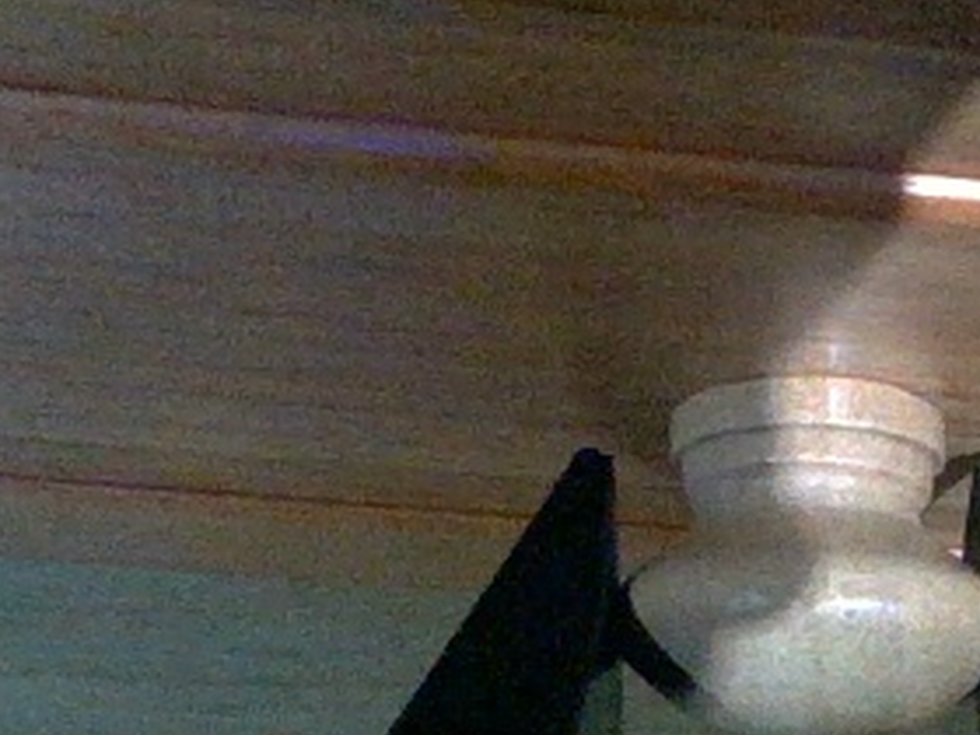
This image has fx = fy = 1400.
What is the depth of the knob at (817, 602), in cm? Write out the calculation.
Real size ≈ 2.2 cm
Edge pixels: (743, 383), (862, 734)
Size in pixels = sqrt((862 - 743)^2 + (734 - 383)^2) = 371 px
Depth = focal length * real size / size in pixels = 1400 * 2.2 / 371 = 8.3 cm
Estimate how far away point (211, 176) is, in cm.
6.9
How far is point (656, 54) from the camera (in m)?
0.062
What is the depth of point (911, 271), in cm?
7.5
